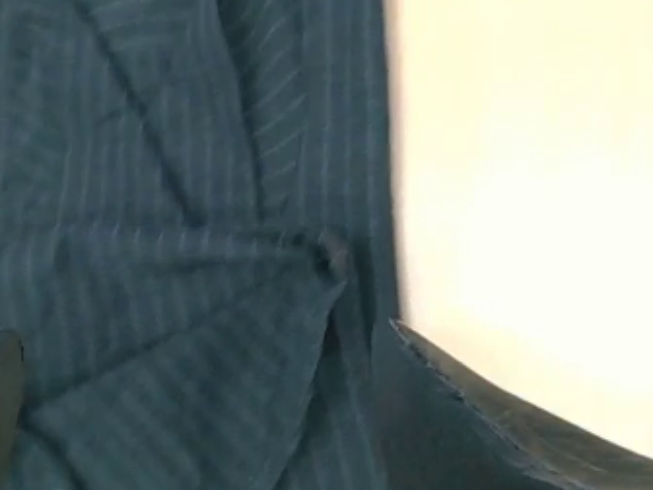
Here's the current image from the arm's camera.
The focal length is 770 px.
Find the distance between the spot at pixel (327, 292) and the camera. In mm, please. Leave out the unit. 359
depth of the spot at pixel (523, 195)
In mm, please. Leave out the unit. 373
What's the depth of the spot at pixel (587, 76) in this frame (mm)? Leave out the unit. 373
